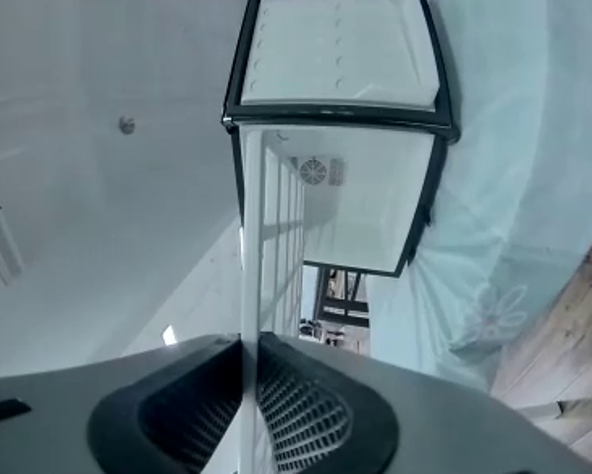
### In this picture, how far from the camera is the spot at pixel (275, 75) (centimeters)?
44.9

### Is the spot at pixel (279, 347) or is the spot at pixel (67, 300) the farther one from the camera?
spot at pixel (67, 300)

### Less than 90 centimetres from the camera: is that where the spot at pixel (466, 327) is? (yes/no)
Yes

### How far back from the lens is the spot at pixel (419, 249) (centimeters)?
63.6

### What distance is the spot at pixel (256, 183) from the camera at (centimeters)?
10.4

### Please tell me the depth of the spot at pixel (400, 28) as seen from the camera. In centimeters, please.
42.0

